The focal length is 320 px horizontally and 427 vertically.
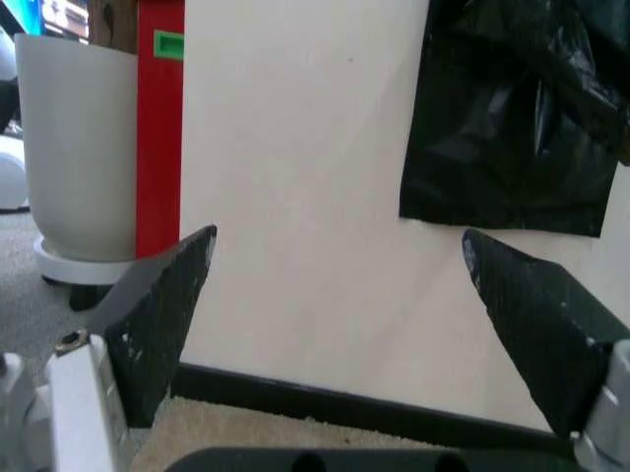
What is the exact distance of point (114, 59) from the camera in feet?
2.155

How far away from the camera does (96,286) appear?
78.8 cm

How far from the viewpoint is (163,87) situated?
60.7 cm

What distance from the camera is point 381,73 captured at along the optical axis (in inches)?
18.65

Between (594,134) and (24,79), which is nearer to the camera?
(594,134)

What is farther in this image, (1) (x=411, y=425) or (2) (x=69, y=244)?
(2) (x=69, y=244)

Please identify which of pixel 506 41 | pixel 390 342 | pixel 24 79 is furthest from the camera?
pixel 24 79

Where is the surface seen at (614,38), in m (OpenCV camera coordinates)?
(0.387, -0.191, 0.403)

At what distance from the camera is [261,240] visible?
0.529 metres

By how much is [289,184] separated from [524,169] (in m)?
0.345

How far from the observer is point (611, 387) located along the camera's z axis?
6.9 cm

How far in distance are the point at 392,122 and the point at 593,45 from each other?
26.0 centimetres

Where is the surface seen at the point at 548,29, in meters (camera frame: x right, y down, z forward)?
(0.306, -0.202, 0.406)

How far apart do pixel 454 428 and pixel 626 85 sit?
45.3 cm

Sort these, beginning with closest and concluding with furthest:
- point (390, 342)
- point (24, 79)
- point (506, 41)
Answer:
1. point (506, 41)
2. point (390, 342)
3. point (24, 79)

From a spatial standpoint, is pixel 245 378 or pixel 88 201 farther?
pixel 88 201

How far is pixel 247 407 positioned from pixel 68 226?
1.753 ft

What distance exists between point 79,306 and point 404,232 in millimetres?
780

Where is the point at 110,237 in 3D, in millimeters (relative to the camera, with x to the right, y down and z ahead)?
(-480, 0, 748)

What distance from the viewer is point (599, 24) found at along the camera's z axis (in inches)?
15.87

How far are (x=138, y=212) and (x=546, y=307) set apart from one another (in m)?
0.706

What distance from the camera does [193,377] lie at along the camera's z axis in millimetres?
570

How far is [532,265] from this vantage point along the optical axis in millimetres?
95
